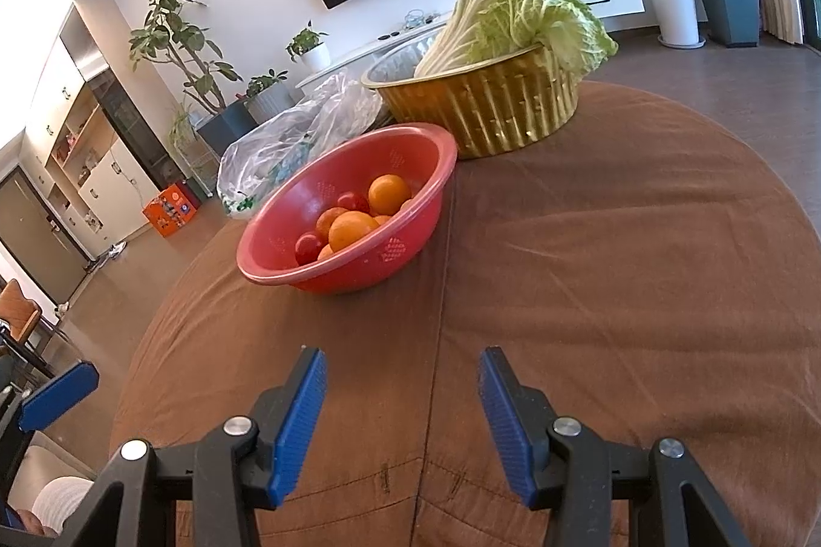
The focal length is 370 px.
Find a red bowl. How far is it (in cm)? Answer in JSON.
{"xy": [417, 151], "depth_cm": 30.9}
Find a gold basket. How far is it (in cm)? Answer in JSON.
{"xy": [501, 104], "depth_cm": 29.2}
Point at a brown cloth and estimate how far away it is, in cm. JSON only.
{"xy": [649, 279], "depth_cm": 17.1}
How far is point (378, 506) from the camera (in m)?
0.15
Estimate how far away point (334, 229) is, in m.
0.24
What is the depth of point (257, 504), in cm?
6.2
